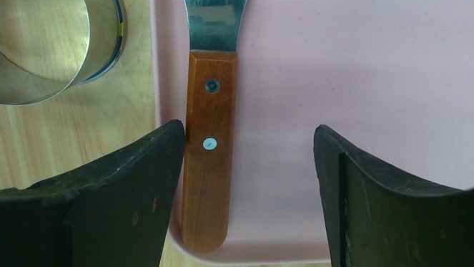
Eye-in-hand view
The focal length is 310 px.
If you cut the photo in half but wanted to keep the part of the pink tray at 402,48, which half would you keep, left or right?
right
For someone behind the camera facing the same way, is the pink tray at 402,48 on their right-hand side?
yes
